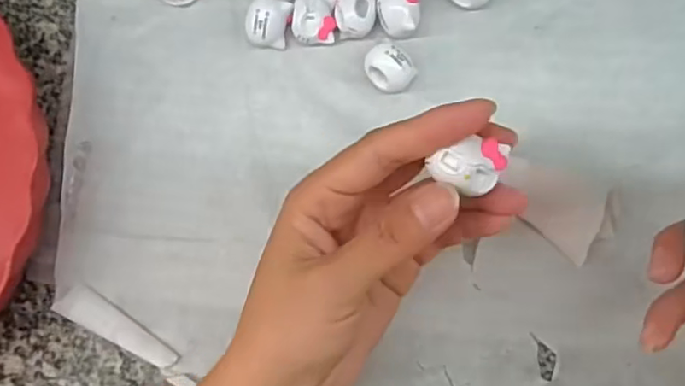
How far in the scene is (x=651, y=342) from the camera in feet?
0.681

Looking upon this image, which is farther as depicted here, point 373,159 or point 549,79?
point 549,79

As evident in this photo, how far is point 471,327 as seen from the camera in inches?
11.29

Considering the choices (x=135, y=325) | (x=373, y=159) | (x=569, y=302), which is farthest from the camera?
(x=135, y=325)

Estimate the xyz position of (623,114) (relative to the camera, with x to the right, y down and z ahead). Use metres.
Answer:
(0.135, -0.038, 0.283)

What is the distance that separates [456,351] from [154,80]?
8.36 inches

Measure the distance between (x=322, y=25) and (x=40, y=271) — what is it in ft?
0.654

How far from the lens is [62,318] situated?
0.318 metres

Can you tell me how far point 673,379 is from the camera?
26.9cm

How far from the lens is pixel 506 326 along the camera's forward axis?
284 millimetres

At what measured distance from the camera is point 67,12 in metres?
0.338

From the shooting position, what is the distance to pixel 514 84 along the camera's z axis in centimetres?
29.4

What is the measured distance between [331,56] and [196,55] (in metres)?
0.074

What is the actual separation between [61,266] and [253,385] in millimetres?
162

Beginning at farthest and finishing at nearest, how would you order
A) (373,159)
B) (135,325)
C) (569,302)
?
1. (135,325)
2. (569,302)
3. (373,159)

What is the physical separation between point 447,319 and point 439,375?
0.088 ft

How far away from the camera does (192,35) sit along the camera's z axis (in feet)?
1.067

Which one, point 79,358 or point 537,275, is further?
point 79,358

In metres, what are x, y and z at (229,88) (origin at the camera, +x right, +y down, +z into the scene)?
(-0.060, -0.055, 0.315)

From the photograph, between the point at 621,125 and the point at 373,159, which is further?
the point at 621,125

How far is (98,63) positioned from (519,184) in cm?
23.4

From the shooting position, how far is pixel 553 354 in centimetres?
28.1

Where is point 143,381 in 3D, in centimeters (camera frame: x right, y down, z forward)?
(-10.3, 9.7, 30.9)
